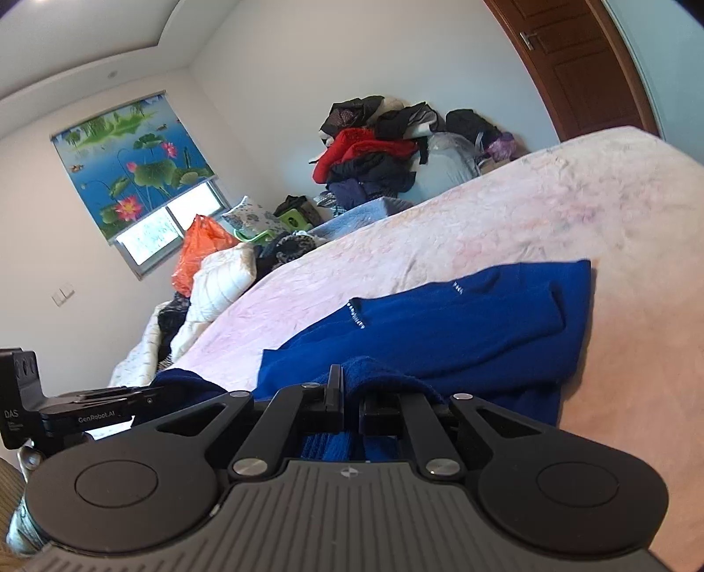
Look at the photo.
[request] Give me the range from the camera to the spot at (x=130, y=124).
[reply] 2.19 m
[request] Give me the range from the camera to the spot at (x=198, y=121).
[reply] 2.76 m
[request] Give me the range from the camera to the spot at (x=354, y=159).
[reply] 1.89 m
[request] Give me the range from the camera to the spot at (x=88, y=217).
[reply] 1.88 m
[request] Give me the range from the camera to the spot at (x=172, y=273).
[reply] 2.38 m
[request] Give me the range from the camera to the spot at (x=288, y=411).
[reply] 0.08 m
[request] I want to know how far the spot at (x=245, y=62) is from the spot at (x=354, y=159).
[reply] 1.86 m
